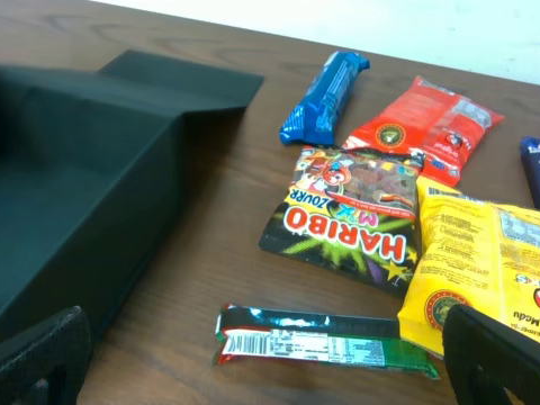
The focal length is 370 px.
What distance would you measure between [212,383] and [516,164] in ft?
1.228

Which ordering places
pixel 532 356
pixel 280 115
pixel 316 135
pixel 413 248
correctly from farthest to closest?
pixel 280 115, pixel 316 135, pixel 413 248, pixel 532 356

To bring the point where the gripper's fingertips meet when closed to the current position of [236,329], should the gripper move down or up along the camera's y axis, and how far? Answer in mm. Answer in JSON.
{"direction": "down", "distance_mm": 43}

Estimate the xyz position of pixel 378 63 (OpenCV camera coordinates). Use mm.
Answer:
(159, -205, 538)

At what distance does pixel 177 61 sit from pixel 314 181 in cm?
29.6

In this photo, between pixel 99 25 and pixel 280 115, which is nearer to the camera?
pixel 280 115

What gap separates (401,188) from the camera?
1.053ft

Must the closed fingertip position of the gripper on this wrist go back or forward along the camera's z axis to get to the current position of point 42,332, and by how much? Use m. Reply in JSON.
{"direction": "back", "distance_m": 0.019}

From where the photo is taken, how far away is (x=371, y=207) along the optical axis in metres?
0.306

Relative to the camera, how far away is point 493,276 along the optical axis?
244mm

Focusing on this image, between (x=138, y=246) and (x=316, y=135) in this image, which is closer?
(x=138, y=246)

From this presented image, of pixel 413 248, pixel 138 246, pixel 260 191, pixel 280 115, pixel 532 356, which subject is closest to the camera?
pixel 532 356

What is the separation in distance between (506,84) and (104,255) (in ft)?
1.874

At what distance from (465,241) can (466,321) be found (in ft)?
0.653

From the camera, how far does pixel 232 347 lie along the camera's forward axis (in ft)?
0.708

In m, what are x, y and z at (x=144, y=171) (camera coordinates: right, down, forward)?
(-0.079, -0.020, 0.229)

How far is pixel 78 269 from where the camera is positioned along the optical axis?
0.191m

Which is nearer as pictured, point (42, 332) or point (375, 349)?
point (42, 332)

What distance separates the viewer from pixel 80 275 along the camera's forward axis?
0.194 metres

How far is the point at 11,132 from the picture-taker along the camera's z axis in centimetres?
31.3

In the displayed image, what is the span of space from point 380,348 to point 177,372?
123 mm

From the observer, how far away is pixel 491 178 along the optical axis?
371 mm

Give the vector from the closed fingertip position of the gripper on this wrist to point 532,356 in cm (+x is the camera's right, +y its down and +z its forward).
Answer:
(5.1, -0.6, -2.7)

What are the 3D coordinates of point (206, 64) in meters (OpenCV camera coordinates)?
(-0.087, -0.188, 0.493)

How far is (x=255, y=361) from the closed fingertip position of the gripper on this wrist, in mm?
145

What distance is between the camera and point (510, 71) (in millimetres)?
549

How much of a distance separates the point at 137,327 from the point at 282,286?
10.1 centimetres
